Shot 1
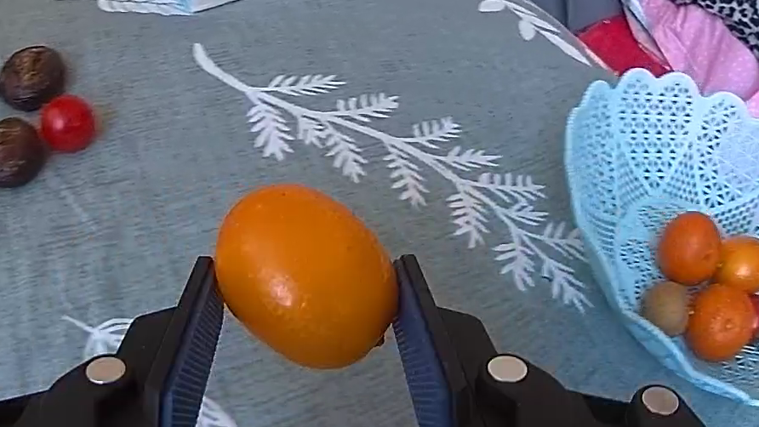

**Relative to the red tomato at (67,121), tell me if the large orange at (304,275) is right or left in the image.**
right

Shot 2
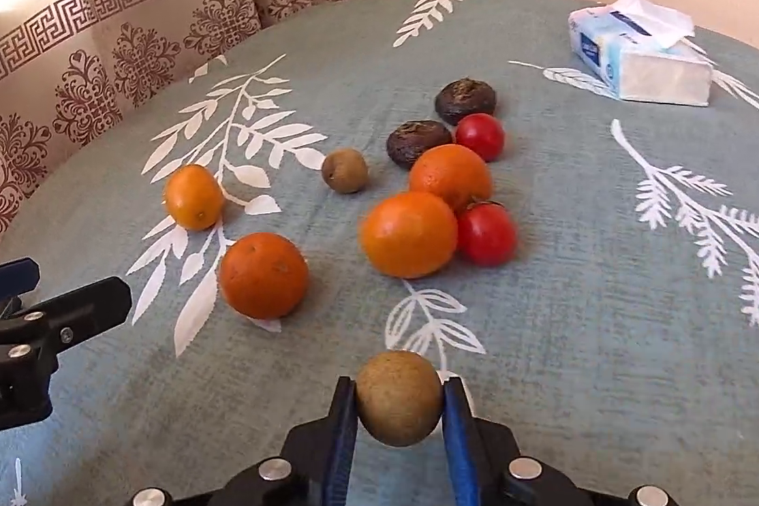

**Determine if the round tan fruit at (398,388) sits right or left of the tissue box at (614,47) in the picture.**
left

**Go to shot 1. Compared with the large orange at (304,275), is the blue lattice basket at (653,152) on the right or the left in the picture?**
right

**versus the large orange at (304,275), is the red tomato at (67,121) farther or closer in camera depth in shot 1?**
farther

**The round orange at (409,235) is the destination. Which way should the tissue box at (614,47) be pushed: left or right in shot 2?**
left

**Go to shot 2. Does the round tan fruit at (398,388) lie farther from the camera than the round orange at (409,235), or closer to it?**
closer

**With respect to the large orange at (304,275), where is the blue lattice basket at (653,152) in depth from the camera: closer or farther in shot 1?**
farther

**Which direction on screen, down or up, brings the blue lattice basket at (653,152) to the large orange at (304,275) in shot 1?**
down

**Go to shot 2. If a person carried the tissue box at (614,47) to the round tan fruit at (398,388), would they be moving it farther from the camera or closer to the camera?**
closer

